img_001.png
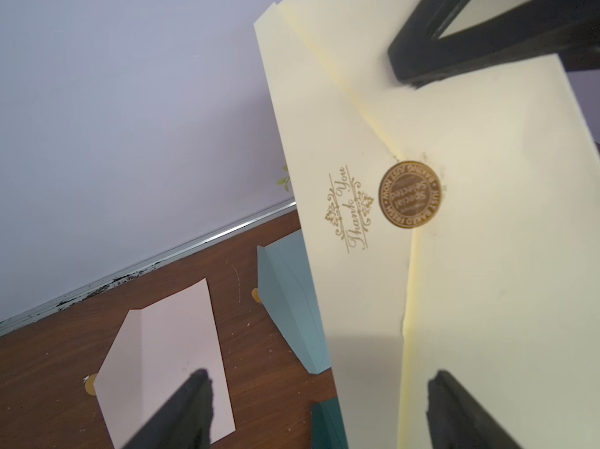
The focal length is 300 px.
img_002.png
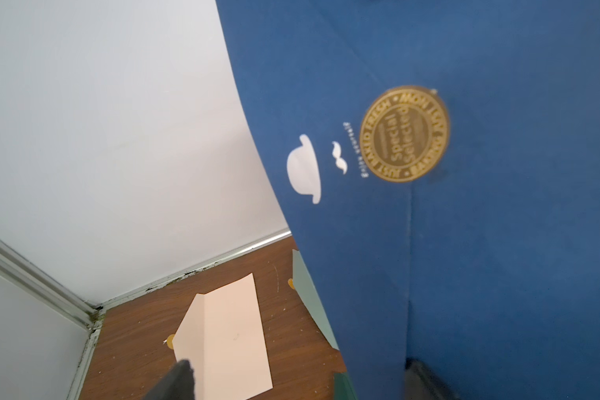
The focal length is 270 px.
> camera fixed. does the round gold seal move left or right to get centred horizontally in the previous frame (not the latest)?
left
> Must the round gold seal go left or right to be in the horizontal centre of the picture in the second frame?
left
